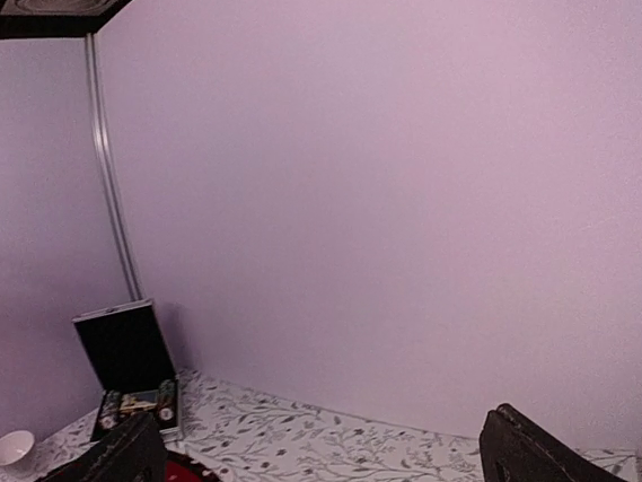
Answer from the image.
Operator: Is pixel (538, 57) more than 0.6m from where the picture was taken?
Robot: nope
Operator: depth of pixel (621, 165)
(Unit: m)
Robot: 0.360
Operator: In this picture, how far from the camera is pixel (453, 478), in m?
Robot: 0.493
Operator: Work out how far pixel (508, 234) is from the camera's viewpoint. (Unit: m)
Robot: 0.462
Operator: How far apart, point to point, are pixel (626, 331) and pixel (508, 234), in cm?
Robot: 22.5
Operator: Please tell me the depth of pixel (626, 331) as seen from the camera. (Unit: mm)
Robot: 398
